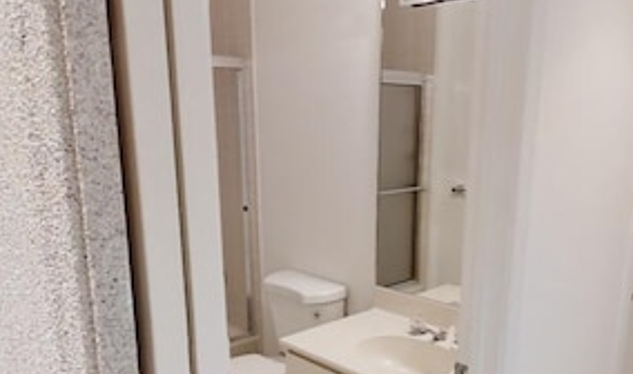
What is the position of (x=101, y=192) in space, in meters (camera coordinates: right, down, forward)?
(-0.15, 0.01, 0.46)

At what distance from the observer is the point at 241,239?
320 cm

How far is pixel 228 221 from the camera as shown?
3213 millimetres

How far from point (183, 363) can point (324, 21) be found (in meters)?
2.19

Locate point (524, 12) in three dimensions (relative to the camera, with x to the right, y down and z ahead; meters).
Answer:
(0.43, -0.36, 1.13)

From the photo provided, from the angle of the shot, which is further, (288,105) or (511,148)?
(288,105)

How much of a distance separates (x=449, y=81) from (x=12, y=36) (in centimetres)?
175

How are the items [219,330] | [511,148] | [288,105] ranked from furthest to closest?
[288,105] → [511,148] → [219,330]

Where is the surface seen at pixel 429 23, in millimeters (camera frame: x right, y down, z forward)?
(439, -602, 2139)

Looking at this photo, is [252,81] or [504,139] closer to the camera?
[504,139]

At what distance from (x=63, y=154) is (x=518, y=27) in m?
0.96

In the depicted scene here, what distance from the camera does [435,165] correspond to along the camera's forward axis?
2179 mm

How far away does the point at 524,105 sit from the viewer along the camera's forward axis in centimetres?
115

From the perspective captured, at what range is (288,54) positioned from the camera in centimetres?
273

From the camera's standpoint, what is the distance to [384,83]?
7.47 feet

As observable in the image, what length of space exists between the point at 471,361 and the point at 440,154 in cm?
107

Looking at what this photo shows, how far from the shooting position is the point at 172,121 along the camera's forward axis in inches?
19.5

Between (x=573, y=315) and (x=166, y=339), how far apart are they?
1272 mm

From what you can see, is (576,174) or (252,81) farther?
(252,81)

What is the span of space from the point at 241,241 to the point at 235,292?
12.1 inches

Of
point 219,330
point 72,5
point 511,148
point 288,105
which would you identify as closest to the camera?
point 72,5

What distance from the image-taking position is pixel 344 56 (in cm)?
242

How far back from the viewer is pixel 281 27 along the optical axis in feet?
9.05
